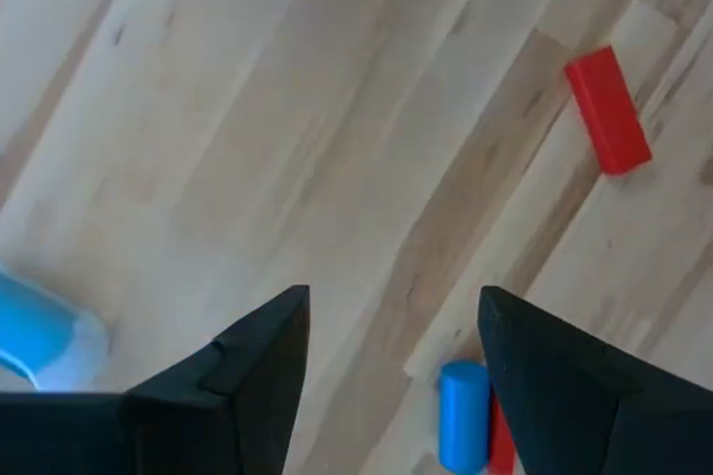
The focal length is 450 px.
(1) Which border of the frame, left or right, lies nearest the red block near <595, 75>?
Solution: right
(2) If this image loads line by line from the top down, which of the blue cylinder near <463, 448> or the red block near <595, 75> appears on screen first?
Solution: the red block
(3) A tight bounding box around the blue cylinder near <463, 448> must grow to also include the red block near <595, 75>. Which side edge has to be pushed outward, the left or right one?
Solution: right
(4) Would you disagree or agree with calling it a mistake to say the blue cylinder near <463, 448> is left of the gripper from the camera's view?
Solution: agree
